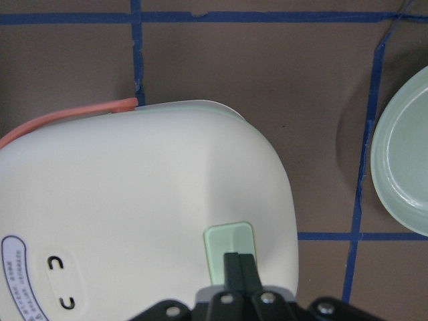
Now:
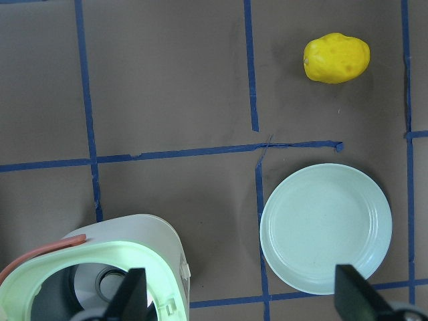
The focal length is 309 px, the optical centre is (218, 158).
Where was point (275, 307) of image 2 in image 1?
[365, 249]
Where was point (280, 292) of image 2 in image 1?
[375, 231]
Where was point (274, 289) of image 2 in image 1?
[368, 227]
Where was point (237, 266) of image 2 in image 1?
[324, 191]
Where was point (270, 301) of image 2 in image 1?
[359, 241]
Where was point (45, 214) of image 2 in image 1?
[65, 94]
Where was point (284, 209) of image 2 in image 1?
[409, 116]
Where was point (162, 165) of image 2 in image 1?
[236, 33]
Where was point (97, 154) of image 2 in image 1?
[143, 8]
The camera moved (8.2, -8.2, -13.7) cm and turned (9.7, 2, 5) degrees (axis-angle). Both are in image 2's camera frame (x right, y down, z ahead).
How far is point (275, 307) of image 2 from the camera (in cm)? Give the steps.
Same point in image 1: (365, 249)
Lens distortion: small
Corrected for the turn = (365, 249) rotated by (-9.7, -2, -5) degrees = (371, 293)
Shift in x = 371 - 275 = 96 px
Pixels from centre = 371 - 218 = 153 px
Depth = (focal length * move right - pixels from centre * move ahead) / shift = (309 * 8.2 - 153 * (-13.7)) / 96 = (2533.8 - (-2096.1)) / 96 = 4629.9 / 96 = 48.2 cm
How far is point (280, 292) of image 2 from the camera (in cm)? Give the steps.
Same point in image 1: (375, 231)
Lens distortion: small
Corrected for the turn = (375, 231) rotated by (-9.7, -2, -5) degrees = (378, 273)
Shift in x = 378 - 280 = 98 px
Pixels from centre = 378 - 218 = 160 px
Depth = (focal length * move right - pixels from centre * move ahead) / shift = (309 * 8.2 - 160 * (-13.7)) / 98 = (2533.8 - (-2192)) / 98 = 4725.8 / 98 = 48.2 cm
